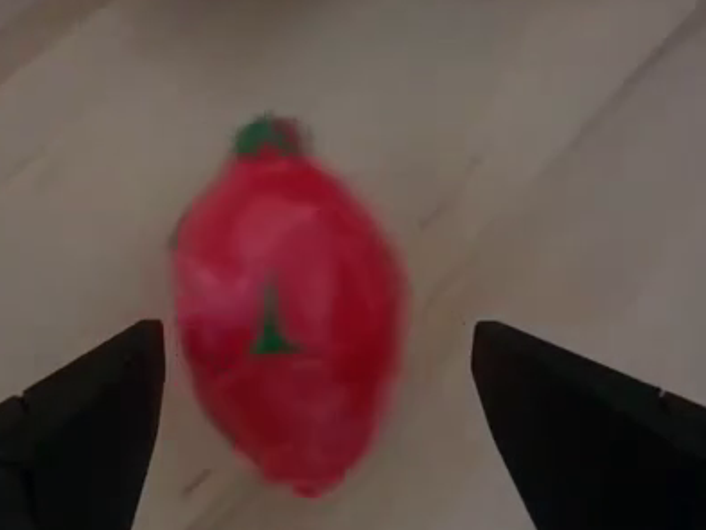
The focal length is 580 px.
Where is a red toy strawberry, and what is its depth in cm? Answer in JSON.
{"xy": [286, 272], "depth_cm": 10.5}
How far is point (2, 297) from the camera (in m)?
0.132
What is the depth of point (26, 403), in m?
0.072
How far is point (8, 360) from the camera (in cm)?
13.1
